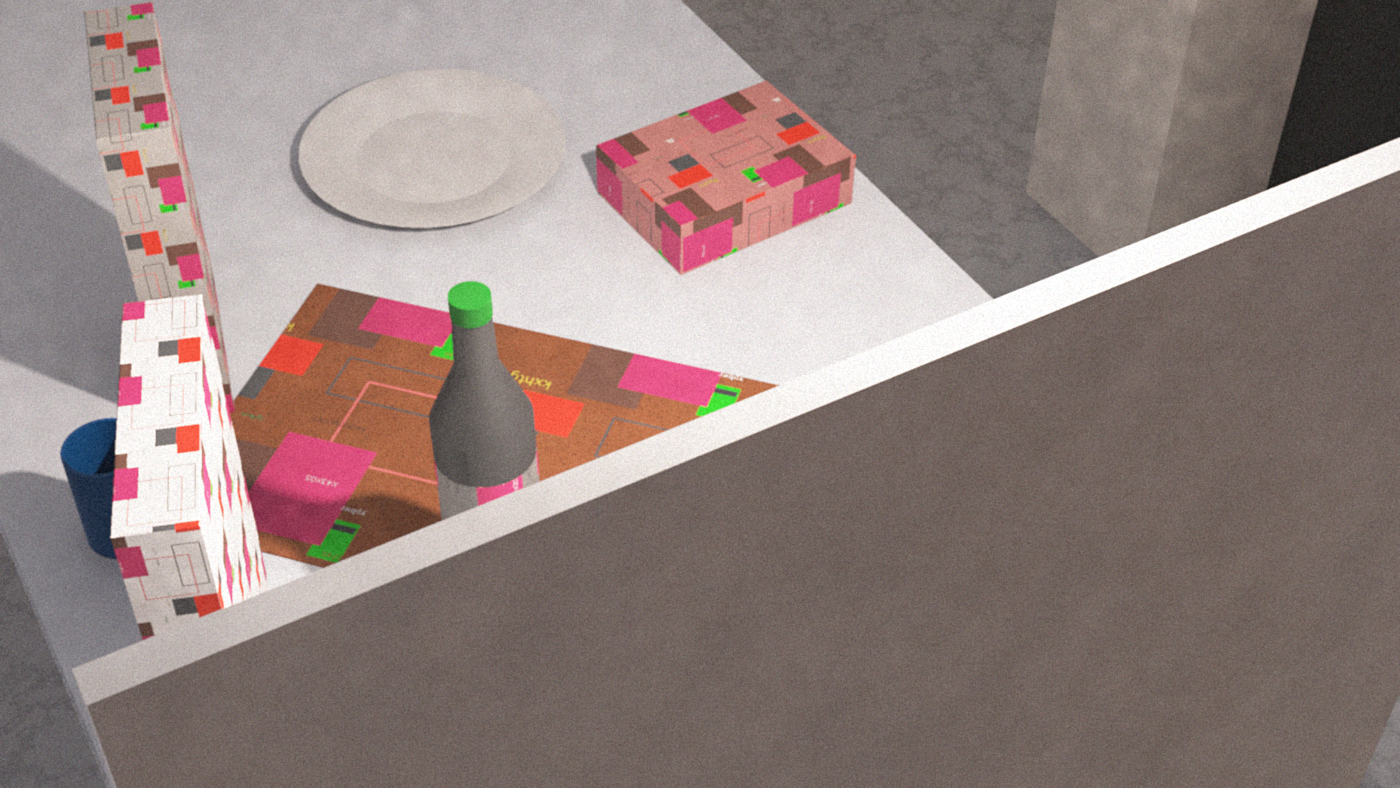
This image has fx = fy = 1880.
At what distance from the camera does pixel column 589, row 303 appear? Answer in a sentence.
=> I'd say 5.7 ft.
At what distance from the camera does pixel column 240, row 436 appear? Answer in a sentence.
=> I'd say 5.3 ft.
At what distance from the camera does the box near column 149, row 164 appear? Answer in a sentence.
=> I'd say 4.7 ft.
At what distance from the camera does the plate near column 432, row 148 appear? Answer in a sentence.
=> I'd say 6.2 ft.
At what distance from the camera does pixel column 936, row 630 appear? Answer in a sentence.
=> I'd say 3.3 ft.
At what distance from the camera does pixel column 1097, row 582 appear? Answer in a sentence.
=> I'd say 3.5 ft.
